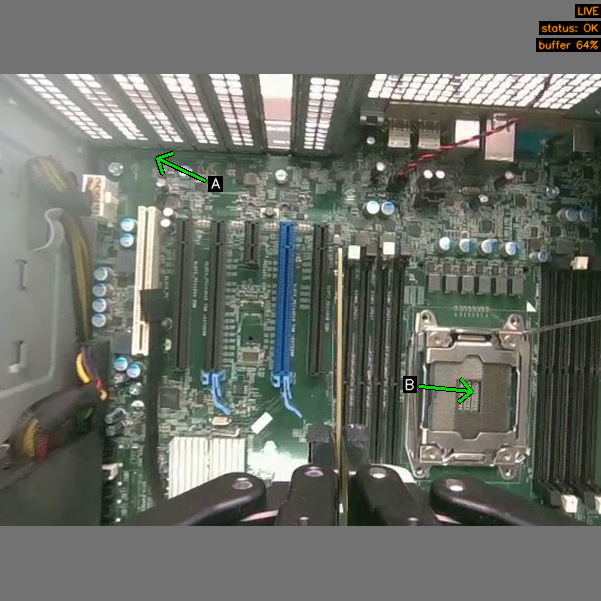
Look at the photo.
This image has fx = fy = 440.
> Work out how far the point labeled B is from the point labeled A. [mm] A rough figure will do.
I'd say 240 mm.
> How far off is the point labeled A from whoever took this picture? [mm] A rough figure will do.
Roughly 266 mm.
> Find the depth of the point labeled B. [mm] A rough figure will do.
I'd estimate 269 mm.
